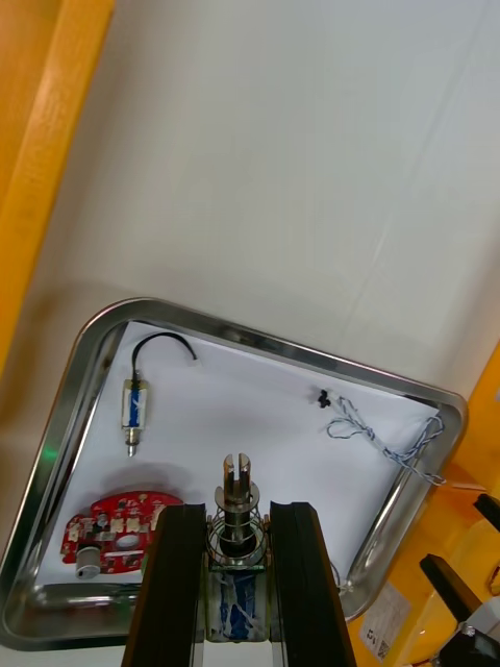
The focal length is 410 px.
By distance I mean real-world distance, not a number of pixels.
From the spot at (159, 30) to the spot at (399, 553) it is 46.8 cm.
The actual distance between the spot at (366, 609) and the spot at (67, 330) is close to 39.5 cm.
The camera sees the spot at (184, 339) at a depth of 27.1 cm.
